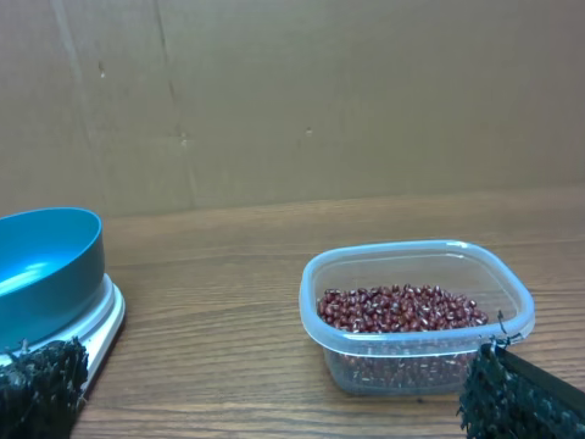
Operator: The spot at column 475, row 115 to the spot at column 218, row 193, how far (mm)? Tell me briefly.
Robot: ~404 millimeters
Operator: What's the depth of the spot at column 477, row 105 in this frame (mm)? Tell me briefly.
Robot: About 575 millimeters.
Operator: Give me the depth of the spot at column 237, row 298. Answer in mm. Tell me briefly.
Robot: About 421 millimeters from the camera.
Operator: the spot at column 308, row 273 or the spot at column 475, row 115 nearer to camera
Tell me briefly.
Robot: I'd say the spot at column 308, row 273.
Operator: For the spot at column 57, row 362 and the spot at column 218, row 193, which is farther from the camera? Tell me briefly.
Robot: The spot at column 218, row 193 is the more distant one.
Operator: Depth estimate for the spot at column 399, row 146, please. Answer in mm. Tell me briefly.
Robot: It's 601 millimeters away.
